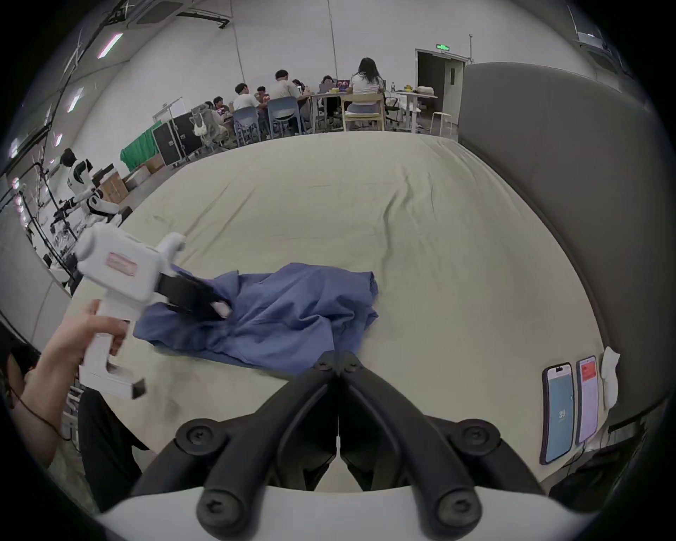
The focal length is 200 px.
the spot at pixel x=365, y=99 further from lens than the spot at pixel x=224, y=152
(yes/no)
Yes.
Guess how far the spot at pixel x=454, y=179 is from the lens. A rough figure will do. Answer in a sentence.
The camera is 53 cm from the spot at pixel x=454, y=179.
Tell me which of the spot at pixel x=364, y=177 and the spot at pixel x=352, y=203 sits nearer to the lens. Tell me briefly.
The spot at pixel x=352, y=203.
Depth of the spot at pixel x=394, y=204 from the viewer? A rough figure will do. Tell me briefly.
Roughly 45 cm.
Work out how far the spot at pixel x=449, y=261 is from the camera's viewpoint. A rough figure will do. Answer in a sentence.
The depth is 32 cm.
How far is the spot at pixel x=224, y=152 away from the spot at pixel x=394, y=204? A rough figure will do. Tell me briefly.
roughly 136 cm
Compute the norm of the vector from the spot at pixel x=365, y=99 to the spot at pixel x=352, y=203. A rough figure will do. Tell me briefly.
Close to 241 cm.
